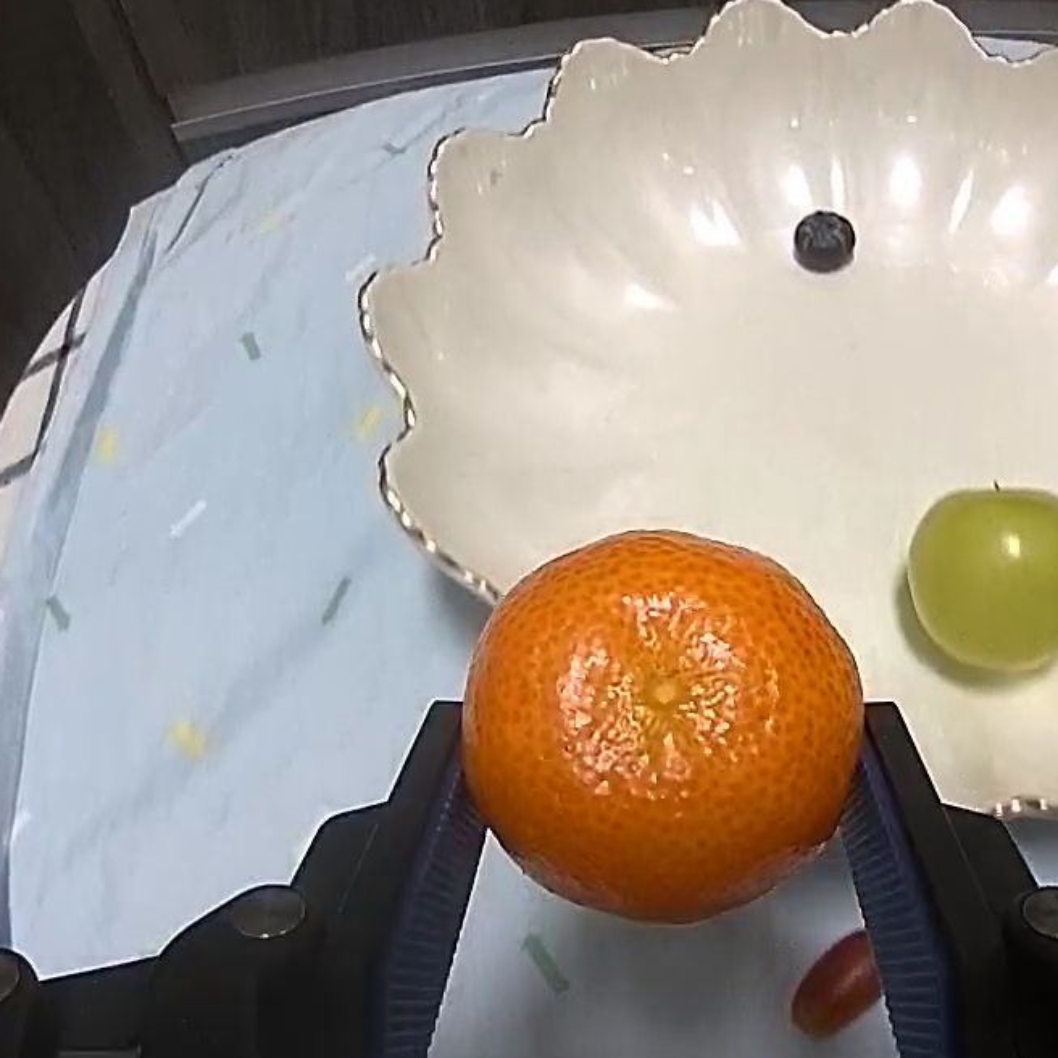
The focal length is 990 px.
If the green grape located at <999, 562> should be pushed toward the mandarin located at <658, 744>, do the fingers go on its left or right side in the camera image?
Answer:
Right.
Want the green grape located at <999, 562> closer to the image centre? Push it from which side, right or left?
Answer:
Right.
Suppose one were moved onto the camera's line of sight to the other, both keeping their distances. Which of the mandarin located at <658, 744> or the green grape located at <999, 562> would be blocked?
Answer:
The green grape.
